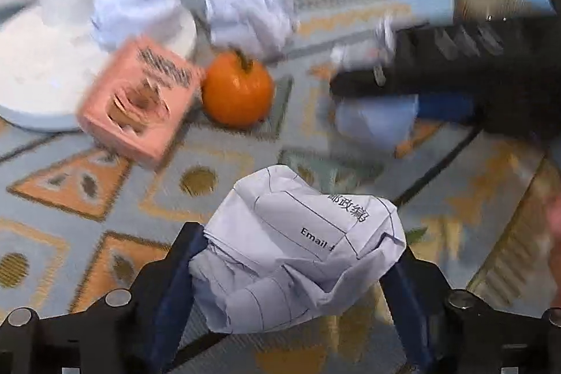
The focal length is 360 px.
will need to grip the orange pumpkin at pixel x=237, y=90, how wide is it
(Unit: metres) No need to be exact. A grasp on the orange pumpkin at pixel x=237, y=90 requires a jaw opening of about 0.03 metres.
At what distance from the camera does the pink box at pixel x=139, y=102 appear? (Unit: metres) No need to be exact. From the lens, the pink box at pixel x=139, y=102 is about 0.14 metres away.
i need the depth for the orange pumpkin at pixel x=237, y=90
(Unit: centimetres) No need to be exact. The camera is separated from the orange pumpkin at pixel x=237, y=90 by 15 centimetres.
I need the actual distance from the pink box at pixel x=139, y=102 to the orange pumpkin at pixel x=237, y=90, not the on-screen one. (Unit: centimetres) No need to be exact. Measured in 3D, the distance from the pink box at pixel x=139, y=102 to the orange pumpkin at pixel x=237, y=90 is 4 centimetres.
